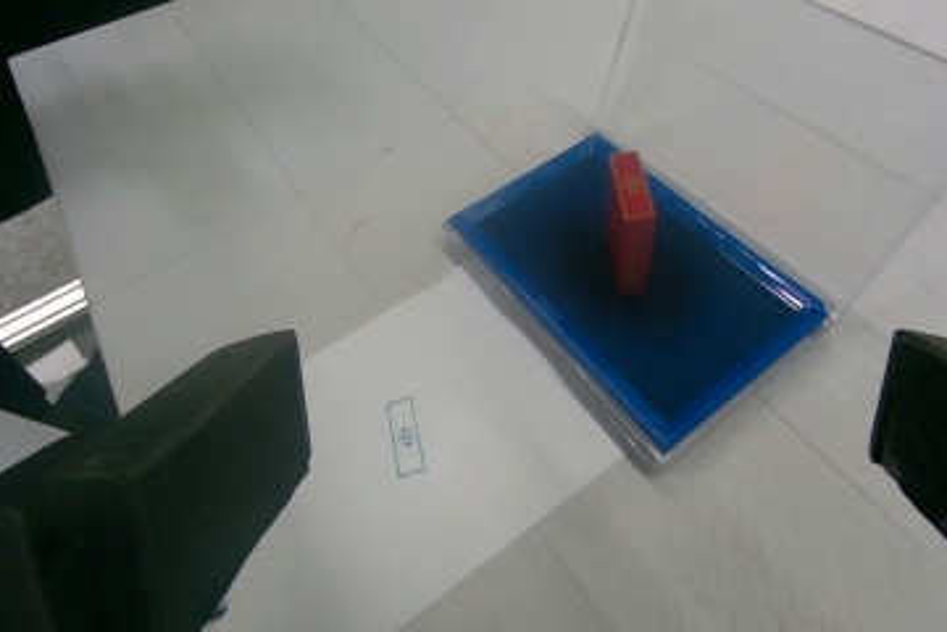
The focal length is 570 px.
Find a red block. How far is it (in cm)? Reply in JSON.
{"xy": [630, 225], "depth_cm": 18.4}
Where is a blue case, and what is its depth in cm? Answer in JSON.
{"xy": [716, 343], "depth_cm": 20.3}
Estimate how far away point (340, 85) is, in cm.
33.4
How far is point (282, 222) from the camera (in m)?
0.28
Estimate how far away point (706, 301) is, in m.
0.21
